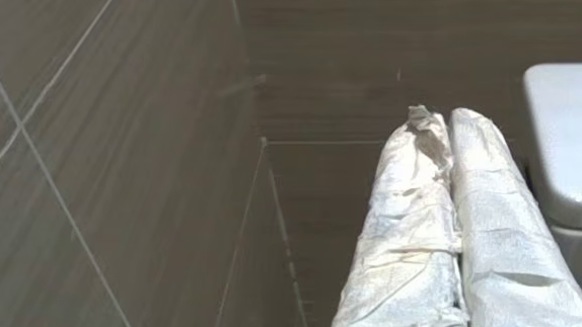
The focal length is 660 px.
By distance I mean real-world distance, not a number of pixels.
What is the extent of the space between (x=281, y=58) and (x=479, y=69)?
8.47 inches

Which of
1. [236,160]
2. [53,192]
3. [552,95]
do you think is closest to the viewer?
[53,192]

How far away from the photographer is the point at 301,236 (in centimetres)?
90.0

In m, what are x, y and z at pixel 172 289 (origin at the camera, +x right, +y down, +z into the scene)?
(-0.085, 0.093, 0.500)

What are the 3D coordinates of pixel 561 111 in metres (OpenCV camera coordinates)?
(0.212, -0.040, 0.492)

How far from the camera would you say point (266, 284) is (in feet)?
2.602

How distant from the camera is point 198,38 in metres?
0.572

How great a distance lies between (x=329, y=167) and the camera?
813 millimetres

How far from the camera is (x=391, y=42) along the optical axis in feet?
2.267

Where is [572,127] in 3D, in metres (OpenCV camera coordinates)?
(0.213, -0.028, 0.475)

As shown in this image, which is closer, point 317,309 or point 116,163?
point 116,163

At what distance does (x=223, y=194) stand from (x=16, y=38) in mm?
322

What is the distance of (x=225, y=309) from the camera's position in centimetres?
62.3

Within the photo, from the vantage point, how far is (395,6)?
666mm

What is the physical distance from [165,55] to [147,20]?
0.036 m

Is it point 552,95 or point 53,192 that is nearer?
point 53,192

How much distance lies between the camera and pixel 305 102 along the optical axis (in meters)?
0.751

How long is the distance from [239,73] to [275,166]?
0.156 meters

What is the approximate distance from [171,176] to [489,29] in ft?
1.207

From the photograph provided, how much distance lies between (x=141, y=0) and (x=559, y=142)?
31.2 cm

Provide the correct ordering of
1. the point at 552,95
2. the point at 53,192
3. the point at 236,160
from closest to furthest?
the point at 53,192, the point at 552,95, the point at 236,160

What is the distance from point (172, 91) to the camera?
516 millimetres

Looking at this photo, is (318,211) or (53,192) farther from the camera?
(318,211)
